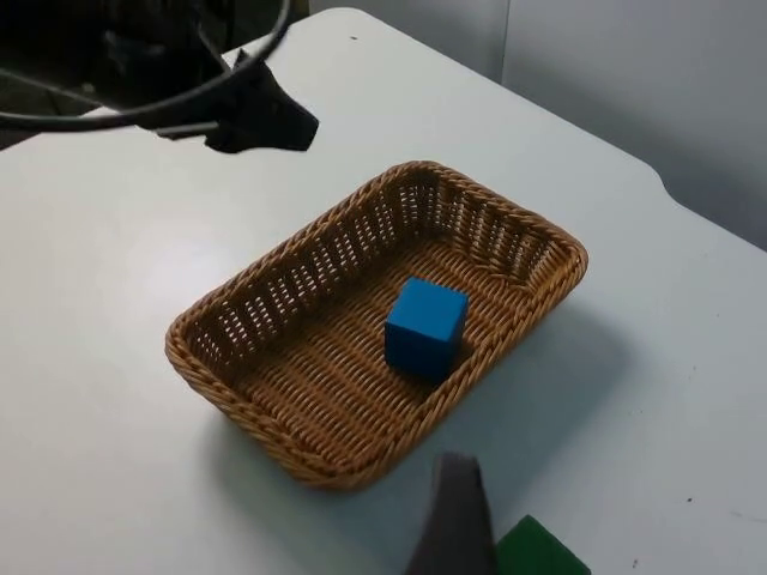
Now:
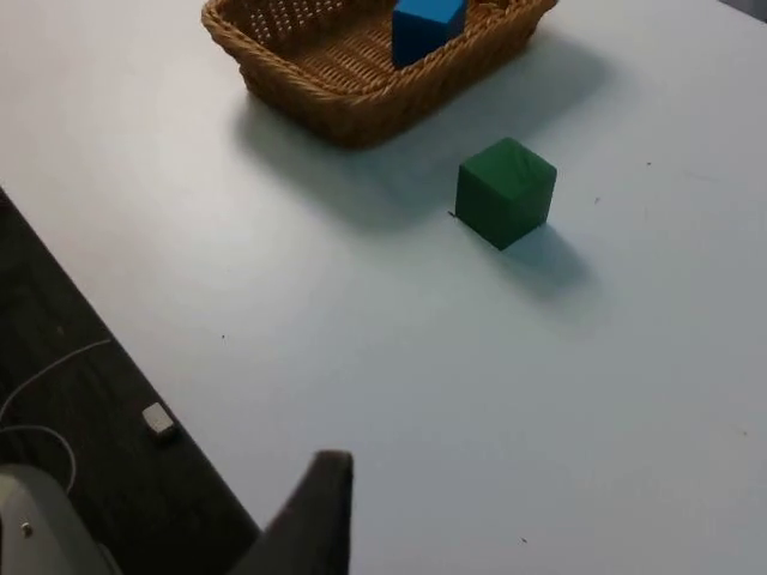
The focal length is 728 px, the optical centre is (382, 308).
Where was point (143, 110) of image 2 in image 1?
[101, 444]
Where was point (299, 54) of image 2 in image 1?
[279, 352]
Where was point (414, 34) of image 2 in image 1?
[409, 344]
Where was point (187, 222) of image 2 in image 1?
out of view
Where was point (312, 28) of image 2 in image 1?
[294, 319]
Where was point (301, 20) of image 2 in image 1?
[282, 311]
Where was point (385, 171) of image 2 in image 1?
[384, 525]
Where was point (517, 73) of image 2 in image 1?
[527, 359]
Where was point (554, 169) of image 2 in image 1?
[589, 569]
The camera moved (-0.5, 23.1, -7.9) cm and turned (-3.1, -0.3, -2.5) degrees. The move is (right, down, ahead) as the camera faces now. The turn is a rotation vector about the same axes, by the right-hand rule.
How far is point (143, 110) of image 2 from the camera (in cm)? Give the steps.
Match in image 1: (101, 444)
Lens distortion: small
With the camera's turn undone = (101, 444) rotated by (3.1, 0.3, 2.5) degrees = (103, 391)
Parallax in y = 391 − 110 = 281 px
Pixels from centre = 391 − 308 = 83 px
Depth = (focal length × move down − pixels from centre × move ahead) ÷ parallax = (728 × 23.1 − 83 × (-7.9)) ÷ 281 = (16816.8 − (-655.7)) ÷ 281 = 17472.5 ÷ 281 = 62.2 cm
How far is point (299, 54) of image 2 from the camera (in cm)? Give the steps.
Match in image 1: (279, 352)
Lens distortion: small
With the camera's turn undone = (279, 352) rotated by (3.1, 0.3, 2.5) degrees = (282, 308)
Parallax in y = 308 − 54 = 254 px
Pixels from centre = 308 − 308 = 0 px
Depth = (focal length × move down − pixels from centre × move ahead) ÷ parallax = (728 × 23.1 − 0 × (-7.9)) ÷ 254 = (16816.8 − 0) ÷ 254 = 16816.8 ÷ 254 = 66.2 cm
